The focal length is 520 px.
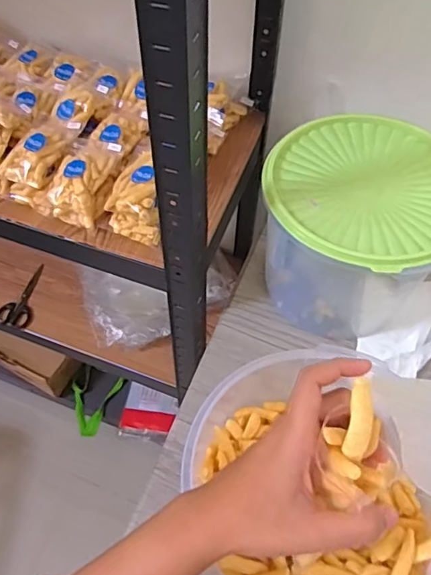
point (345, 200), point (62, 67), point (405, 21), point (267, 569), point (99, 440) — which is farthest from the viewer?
point (99, 440)

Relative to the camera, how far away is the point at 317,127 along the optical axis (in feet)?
2.02

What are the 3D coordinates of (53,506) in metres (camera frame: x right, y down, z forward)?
(-0.389, 0.522, 1.222)

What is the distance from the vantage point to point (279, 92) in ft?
2.38

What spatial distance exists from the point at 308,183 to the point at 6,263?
0.75m

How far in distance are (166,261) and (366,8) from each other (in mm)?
385

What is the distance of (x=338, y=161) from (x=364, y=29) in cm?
19.2

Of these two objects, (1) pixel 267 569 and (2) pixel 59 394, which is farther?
(2) pixel 59 394

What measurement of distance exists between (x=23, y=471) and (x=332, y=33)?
116.8cm

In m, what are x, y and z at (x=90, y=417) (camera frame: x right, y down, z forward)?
(-0.314, 0.324, 1.284)

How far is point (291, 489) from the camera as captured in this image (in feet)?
0.98

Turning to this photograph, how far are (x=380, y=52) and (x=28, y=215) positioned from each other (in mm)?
486

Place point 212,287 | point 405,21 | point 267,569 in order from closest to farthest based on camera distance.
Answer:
point 267,569, point 405,21, point 212,287

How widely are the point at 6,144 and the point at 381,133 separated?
462mm

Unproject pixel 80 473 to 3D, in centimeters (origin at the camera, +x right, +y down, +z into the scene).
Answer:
(-33.1, 45.2, 125.2)

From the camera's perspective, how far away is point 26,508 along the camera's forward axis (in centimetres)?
122.1

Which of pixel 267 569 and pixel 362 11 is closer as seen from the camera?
pixel 267 569

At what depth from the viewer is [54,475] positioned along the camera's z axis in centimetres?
125.2

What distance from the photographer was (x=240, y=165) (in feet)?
2.30

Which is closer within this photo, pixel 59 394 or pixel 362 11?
pixel 362 11

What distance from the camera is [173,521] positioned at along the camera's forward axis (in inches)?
12.20

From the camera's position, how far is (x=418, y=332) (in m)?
0.66

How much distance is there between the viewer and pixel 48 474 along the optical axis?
125.4cm
